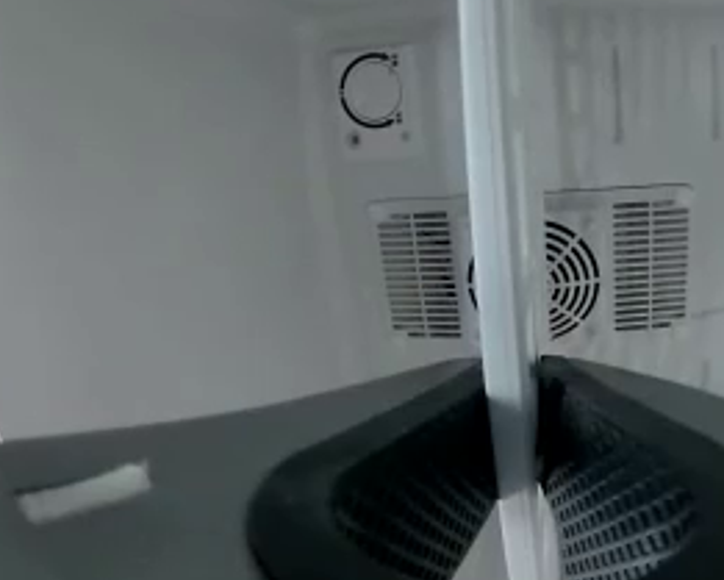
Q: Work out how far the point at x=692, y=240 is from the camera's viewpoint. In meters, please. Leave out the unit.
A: 0.199
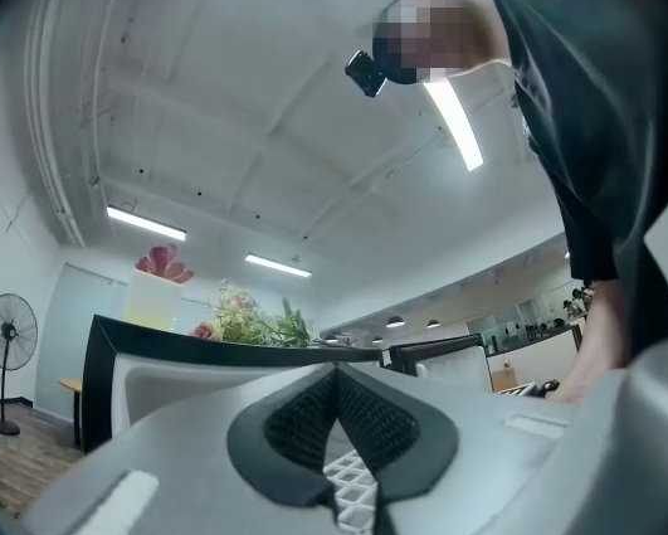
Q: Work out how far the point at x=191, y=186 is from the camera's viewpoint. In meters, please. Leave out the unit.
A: 2.740
